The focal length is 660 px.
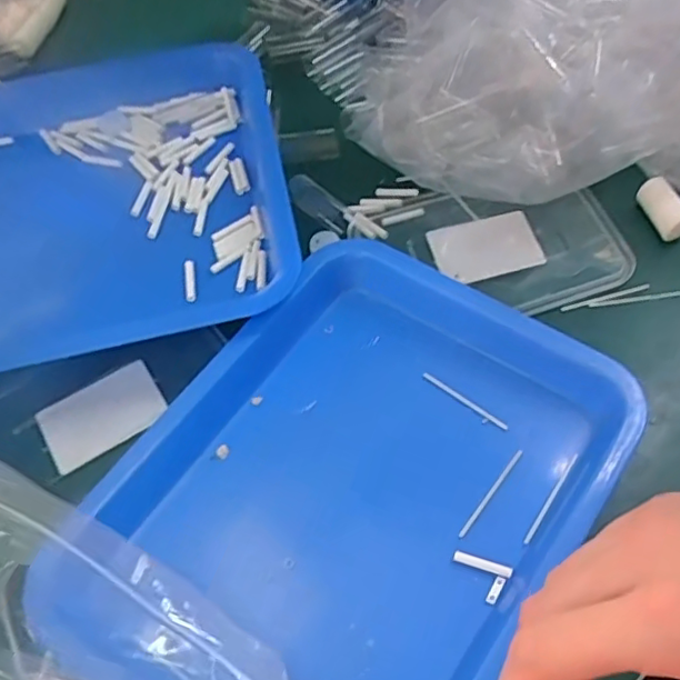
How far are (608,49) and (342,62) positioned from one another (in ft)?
0.707

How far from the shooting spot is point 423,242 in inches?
17.96

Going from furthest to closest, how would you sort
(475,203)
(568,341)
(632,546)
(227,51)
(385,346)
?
(227,51)
(475,203)
(385,346)
(568,341)
(632,546)

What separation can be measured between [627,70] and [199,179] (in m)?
0.292

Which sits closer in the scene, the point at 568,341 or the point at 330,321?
the point at 568,341

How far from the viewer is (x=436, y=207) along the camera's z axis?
48.0cm

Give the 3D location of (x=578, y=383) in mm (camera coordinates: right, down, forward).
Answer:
(135, 25, 362)

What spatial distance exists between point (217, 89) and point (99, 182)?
0.113m

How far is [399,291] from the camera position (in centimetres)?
41.3

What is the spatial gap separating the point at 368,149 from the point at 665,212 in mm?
212

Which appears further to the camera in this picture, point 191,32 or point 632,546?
point 191,32

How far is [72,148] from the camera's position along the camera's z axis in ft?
1.731

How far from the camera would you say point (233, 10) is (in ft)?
2.079

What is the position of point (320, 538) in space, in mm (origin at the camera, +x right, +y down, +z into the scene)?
(-12, 122, 401)

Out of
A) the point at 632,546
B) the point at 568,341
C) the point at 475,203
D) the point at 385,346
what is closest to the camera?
the point at 632,546

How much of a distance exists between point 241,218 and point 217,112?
0.354 ft

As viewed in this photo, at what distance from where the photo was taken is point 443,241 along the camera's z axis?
17.95 inches

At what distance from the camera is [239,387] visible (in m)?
0.399

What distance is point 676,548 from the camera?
183mm

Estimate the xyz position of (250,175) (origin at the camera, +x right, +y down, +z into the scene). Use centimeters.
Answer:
(-6.1, -11.4, 48.1)

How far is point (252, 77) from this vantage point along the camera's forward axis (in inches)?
20.07

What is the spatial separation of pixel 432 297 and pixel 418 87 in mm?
165

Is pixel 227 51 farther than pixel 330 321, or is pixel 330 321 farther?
pixel 227 51
